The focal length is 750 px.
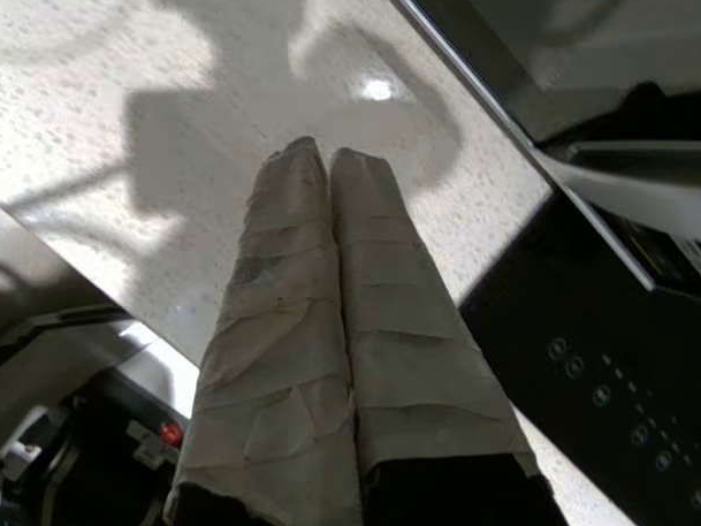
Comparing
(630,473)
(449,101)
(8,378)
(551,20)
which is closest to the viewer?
(551,20)

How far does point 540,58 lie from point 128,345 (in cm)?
76.9

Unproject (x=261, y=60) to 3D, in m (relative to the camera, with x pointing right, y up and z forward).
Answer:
(-0.045, 0.102, 0.370)

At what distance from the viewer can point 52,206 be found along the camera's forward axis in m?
0.342

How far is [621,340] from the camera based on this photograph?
0.498 meters

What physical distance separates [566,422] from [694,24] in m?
0.291

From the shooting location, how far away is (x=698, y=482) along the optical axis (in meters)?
0.558

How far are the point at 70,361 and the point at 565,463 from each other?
67.0 centimetres

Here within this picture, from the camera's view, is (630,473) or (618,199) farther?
(630,473)

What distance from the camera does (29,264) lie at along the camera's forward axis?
1.079 m

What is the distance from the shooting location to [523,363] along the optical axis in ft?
1.537

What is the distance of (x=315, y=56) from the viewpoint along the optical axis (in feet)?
1.251

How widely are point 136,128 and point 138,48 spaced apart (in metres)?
0.038

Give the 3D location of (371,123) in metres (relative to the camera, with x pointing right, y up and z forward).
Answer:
(0.010, 0.075, 0.402)

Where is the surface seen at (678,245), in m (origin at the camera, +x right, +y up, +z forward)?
(0.159, 0.009, 0.391)

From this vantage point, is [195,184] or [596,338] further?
[596,338]

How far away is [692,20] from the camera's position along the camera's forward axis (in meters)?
0.262

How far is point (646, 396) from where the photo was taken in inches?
20.38

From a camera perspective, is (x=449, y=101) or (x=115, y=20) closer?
(x=115, y=20)

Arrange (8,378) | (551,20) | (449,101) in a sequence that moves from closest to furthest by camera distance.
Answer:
1. (551,20)
2. (449,101)
3. (8,378)

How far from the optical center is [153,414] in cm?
101.4

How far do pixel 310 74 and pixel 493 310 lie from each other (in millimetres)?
176

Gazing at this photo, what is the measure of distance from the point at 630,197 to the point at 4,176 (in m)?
0.287
